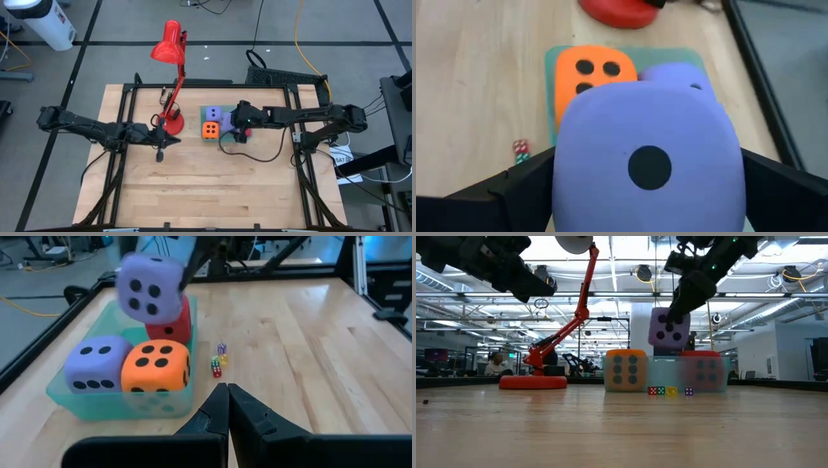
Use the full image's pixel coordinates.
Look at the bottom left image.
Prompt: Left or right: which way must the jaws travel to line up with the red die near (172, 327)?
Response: I'd say left.

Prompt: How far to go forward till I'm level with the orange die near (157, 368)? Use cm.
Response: About 13 centimeters, forward only.

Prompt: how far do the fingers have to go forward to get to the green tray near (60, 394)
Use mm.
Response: Something like 124 millimeters.

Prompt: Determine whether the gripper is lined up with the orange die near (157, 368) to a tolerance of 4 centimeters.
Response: no

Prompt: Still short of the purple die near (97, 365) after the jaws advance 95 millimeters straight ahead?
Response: yes

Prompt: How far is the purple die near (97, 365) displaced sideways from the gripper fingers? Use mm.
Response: For the purple die near (97, 365): 148 millimeters to the left.

